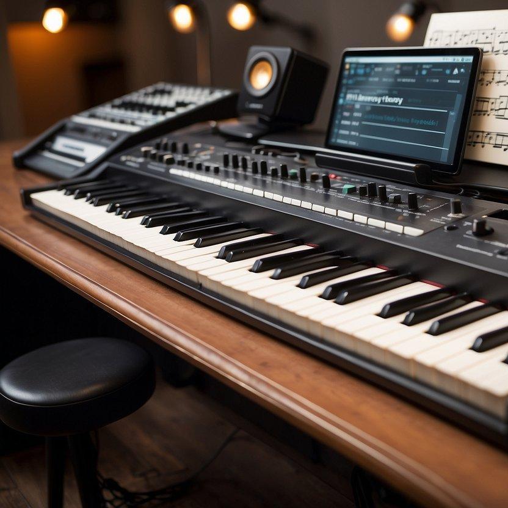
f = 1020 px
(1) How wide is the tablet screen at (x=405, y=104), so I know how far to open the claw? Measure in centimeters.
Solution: 17.6 centimeters
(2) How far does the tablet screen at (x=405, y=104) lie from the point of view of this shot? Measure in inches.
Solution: 51.0 inches
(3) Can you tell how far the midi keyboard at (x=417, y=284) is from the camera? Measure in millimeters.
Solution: 1056 millimeters
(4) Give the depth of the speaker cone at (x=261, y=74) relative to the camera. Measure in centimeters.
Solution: 163.8 centimeters
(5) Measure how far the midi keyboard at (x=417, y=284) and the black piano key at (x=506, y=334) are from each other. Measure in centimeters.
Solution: 15.1 centimeters
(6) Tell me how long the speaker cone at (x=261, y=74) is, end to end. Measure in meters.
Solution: 0.074 meters
